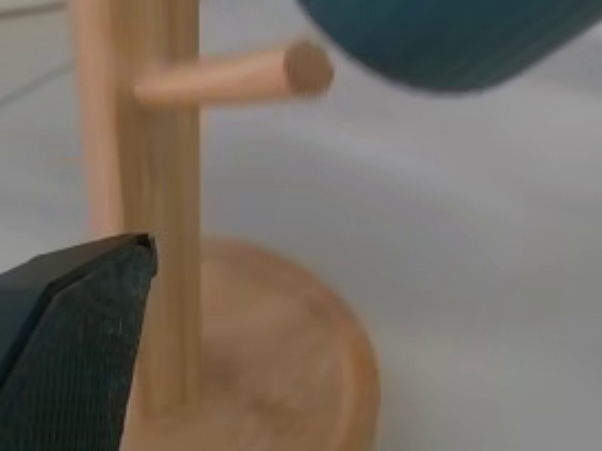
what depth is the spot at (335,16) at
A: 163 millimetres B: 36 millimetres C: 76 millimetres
A
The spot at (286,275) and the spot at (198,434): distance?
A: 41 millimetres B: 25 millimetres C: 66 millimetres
C
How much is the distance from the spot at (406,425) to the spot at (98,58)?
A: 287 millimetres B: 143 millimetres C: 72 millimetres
B
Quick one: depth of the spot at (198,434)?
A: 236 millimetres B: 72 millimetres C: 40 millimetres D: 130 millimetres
A
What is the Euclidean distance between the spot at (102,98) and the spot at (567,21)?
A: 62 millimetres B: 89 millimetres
B
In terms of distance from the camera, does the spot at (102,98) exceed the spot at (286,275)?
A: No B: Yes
A
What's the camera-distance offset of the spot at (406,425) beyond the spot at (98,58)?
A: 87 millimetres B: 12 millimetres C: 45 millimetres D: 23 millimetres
A
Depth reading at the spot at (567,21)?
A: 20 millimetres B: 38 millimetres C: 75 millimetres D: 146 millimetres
D
